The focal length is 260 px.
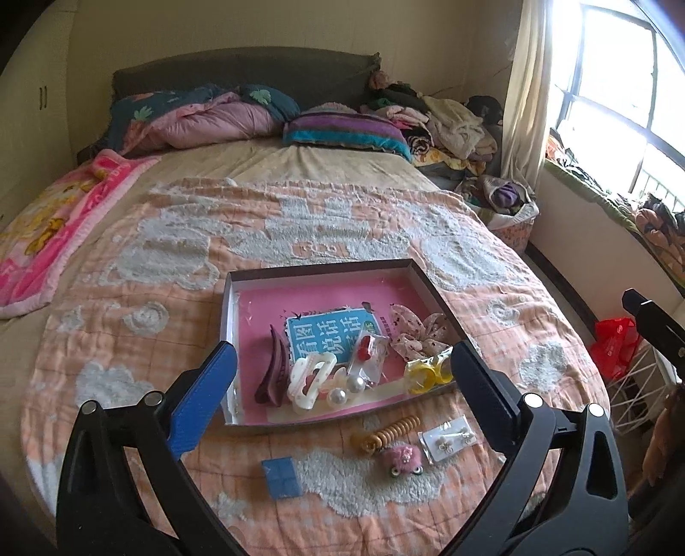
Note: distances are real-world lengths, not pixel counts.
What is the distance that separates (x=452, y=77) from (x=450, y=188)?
119.2cm

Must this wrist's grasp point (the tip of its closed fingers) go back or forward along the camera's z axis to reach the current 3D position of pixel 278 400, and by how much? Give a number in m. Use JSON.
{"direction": "forward", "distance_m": 0.113}

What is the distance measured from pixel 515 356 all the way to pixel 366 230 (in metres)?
0.382

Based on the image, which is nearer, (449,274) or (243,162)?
(449,274)

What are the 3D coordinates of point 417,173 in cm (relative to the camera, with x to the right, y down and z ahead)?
(30.2, -39.7, 97.9)

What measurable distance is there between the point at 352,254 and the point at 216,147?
3.165 feet

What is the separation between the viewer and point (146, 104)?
0.791 meters

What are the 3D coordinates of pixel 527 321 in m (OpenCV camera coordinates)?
(0.353, 0.094, 0.406)

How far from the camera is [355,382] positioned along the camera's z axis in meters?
0.259

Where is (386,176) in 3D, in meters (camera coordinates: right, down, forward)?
(0.161, -0.343, 0.894)

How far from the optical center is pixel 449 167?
158.6cm

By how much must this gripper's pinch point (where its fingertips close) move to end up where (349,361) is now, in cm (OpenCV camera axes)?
(1.0, 7.0, 16.9)

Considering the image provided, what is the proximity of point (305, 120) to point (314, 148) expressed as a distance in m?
0.153

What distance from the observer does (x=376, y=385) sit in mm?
290

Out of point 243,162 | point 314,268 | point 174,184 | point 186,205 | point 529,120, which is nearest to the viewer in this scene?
point 314,268

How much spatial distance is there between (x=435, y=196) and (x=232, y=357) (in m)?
0.792

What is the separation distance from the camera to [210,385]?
84 millimetres

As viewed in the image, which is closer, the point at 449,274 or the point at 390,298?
the point at 390,298

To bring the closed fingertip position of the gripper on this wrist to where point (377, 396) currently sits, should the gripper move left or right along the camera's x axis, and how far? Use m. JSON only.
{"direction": "right", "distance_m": 0.041}

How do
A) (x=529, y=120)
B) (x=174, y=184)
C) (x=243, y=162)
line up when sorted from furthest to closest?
(x=529, y=120) → (x=243, y=162) → (x=174, y=184)

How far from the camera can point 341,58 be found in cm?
153.3

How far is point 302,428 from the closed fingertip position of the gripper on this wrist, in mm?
174

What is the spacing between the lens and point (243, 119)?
1035mm

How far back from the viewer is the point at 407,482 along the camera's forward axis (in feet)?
0.678

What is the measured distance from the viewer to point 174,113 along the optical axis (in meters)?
0.846

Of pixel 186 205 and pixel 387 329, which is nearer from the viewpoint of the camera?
pixel 387 329

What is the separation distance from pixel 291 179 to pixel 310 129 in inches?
18.44
